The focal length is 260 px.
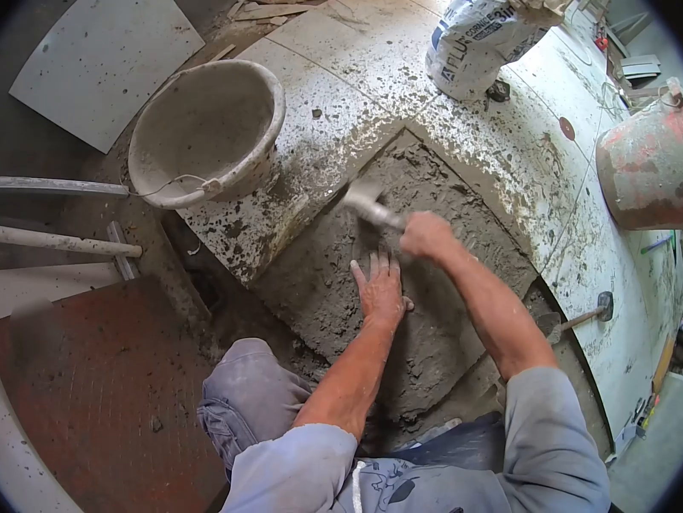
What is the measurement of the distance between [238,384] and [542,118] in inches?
38.82

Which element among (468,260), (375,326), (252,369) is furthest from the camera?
(375,326)

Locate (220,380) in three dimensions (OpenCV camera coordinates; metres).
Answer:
(-0.137, 0.140, 0.252)

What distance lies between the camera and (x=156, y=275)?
22.04 inches

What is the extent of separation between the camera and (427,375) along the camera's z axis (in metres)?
0.533

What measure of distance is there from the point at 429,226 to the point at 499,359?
0.232m

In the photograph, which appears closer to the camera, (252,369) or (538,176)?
(252,369)

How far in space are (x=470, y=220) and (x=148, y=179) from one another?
657mm

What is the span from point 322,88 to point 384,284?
47.1 cm

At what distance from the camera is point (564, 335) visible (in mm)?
589

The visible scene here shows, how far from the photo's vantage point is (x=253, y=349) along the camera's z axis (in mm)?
274

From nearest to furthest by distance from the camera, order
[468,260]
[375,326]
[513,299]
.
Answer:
[513,299] < [468,260] < [375,326]

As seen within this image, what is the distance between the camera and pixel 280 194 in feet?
1.723

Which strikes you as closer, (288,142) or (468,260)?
(468,260)

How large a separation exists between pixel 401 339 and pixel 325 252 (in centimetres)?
24.5

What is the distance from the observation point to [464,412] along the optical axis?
573 mm

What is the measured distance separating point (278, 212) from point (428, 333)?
0.412m

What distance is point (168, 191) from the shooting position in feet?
1.333

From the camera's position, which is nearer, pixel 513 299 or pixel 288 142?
pixel 513 299

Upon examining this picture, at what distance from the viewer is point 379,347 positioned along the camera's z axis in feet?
1.213

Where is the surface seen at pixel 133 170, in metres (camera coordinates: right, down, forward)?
(-0.349, -0.148, 0.322)

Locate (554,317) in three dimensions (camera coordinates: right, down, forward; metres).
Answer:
(0.562, 0.155, 0.509)

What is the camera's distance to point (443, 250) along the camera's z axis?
375 millimetres
